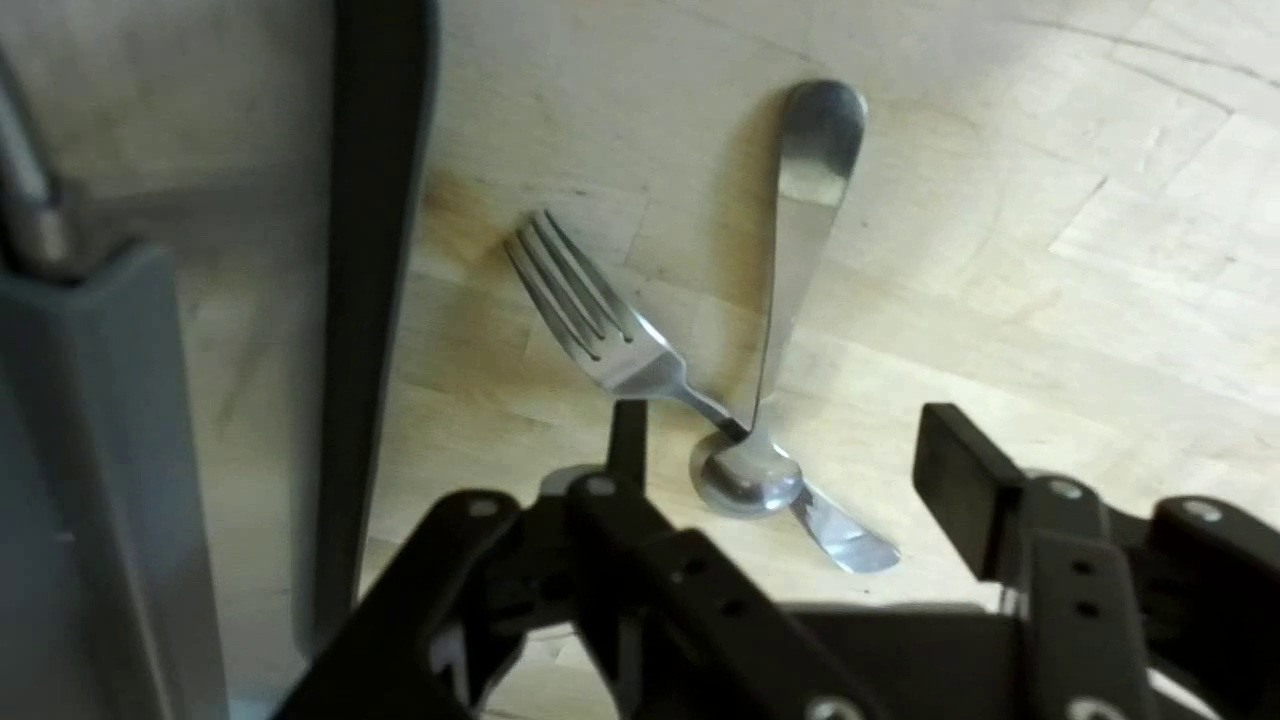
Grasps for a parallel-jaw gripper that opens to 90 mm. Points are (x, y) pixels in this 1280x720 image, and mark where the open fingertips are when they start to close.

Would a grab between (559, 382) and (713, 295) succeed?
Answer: Yes

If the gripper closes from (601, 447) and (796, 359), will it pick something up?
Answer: No

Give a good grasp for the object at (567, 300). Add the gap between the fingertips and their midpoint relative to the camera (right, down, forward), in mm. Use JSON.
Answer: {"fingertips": [[567, 375], [700, 300]], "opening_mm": 51, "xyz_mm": [-4, -7, 219]}

